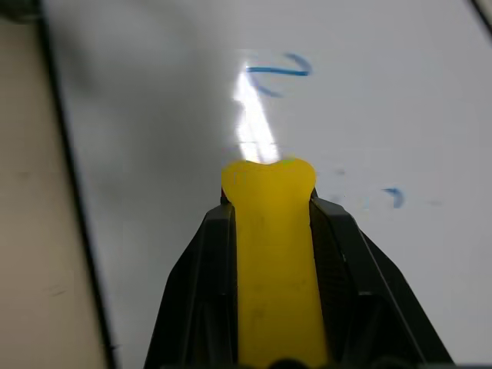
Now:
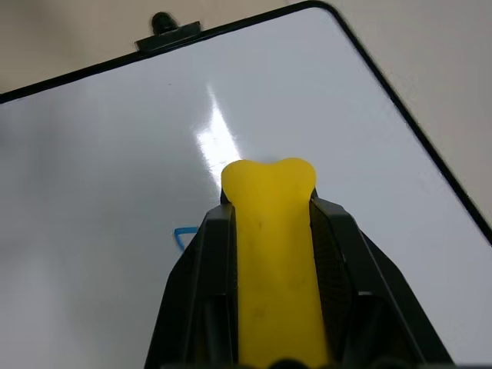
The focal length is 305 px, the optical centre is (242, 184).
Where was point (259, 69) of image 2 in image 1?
out of view
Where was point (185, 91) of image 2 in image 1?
out of view
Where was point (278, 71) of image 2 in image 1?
out of view
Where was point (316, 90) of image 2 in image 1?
out of view
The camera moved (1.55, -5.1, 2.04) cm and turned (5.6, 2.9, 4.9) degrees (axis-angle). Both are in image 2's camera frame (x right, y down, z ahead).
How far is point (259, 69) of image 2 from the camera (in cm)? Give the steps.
In image 1: out of view, so can't triangulate
Estimated depth ≈ 13.8 cm
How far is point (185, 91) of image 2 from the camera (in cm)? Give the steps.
In image 1: out of view, so can't triangulate
Estimated depth ≈ 13.3 cm
